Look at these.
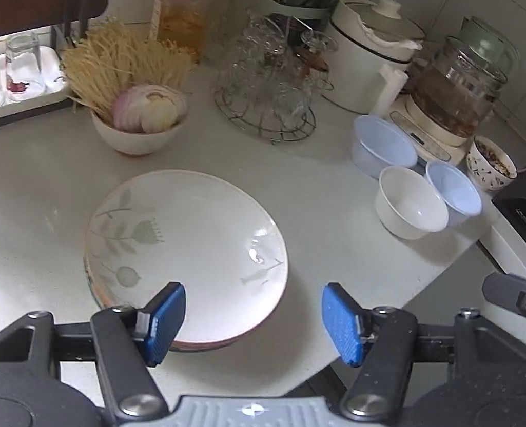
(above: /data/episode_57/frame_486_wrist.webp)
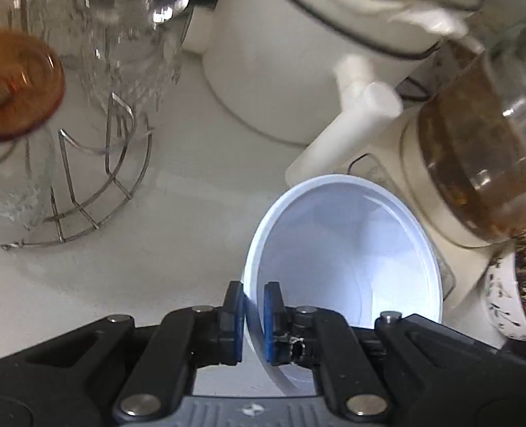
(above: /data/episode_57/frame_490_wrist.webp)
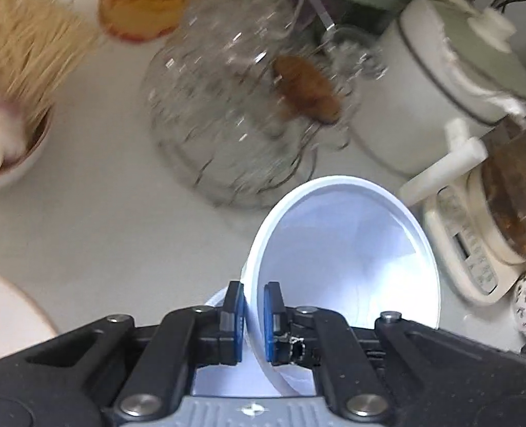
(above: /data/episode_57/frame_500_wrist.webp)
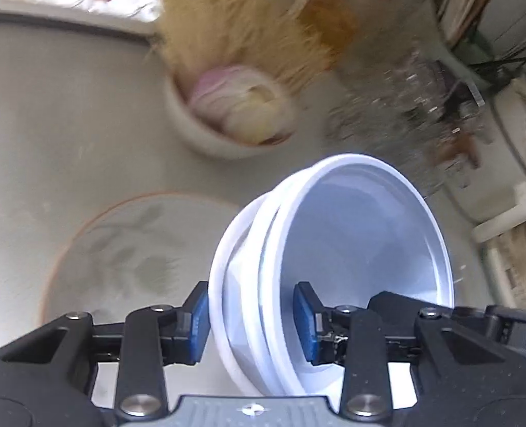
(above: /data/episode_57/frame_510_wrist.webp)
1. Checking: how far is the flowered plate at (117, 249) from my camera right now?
23.2 centimetres
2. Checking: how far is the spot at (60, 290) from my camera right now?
19.7 centimetres
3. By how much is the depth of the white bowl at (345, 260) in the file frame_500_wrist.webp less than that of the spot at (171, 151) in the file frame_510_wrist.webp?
11.5 centimetres
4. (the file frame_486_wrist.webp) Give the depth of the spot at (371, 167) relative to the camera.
57.1 centimetres
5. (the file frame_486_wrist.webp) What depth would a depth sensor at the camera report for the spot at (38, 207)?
36.3 centimetres
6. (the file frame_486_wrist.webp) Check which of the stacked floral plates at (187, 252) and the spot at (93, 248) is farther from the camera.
The stacked floral plates at (187, 252)
